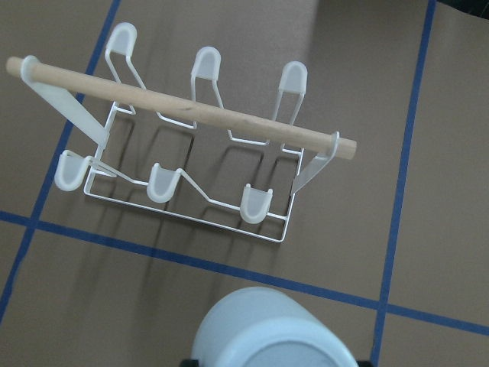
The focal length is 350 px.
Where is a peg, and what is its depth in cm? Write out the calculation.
Location: (257, 203)
Opposite edges: (250, 223), (258, 189)
Size in the image = sqrt((258 - 250)^2 + (223 - 189)^2) = 35 px
True size: about 2.5 cm
Distance = focal length * true size / size in the image = 350 * 2.5 / 35 = 25.0 cm
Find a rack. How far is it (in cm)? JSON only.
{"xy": [183, 113], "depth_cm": 24.2}
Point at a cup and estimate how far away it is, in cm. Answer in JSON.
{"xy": [271, 332], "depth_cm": 14.4}
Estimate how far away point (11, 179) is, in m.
0.400
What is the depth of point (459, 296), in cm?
39.7
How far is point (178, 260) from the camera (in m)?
0.390
